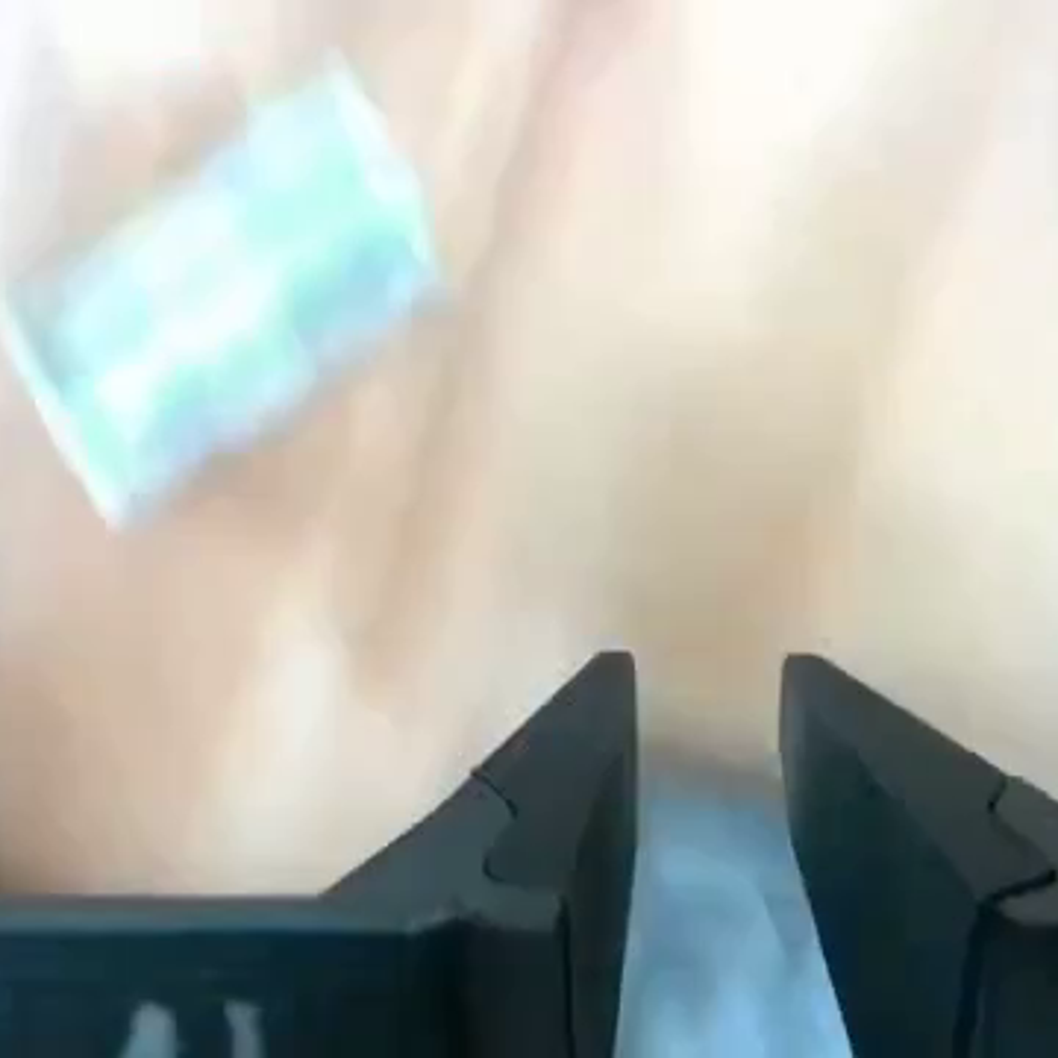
(1) Planning a pinch grasp on the pale-green wrapper: how wide is it? Reply in plain English.
Solution: It's about 5.0 cm across.
(2) How much length does the pale-green wrapper have? Reply in plain English.
Solution: It's about 9.3 cm long.
